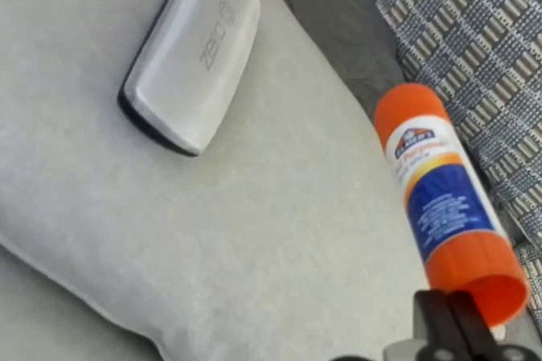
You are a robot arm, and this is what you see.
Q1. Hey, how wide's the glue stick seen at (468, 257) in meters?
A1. 0.025m

